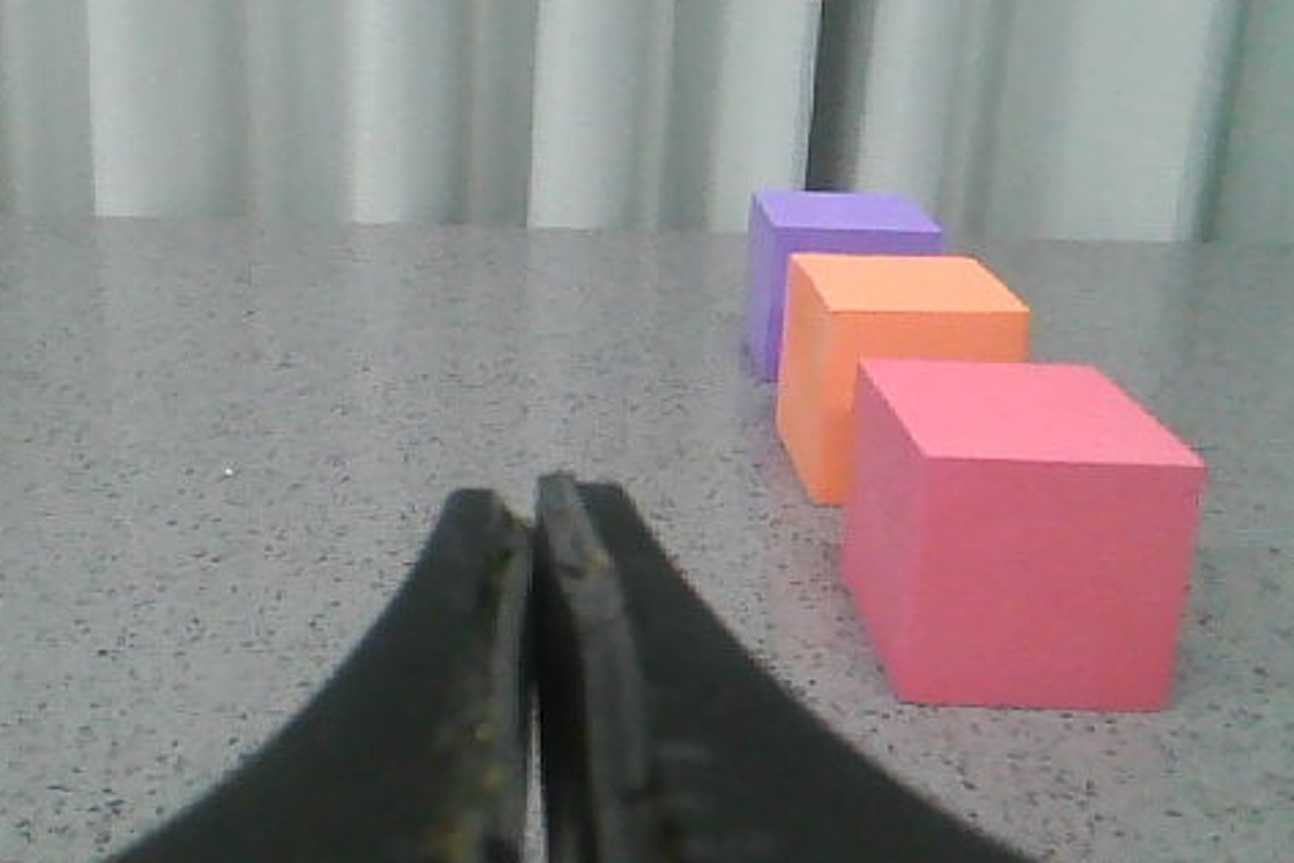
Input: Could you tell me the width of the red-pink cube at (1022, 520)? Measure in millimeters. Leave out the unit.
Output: 79
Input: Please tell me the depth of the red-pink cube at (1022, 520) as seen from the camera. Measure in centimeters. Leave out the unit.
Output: 29.0
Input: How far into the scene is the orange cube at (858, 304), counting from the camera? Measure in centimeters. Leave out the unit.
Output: 38.7
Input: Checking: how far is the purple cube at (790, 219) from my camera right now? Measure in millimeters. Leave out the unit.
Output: 496
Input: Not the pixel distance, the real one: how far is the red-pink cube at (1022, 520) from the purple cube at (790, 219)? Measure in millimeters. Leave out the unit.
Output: 218
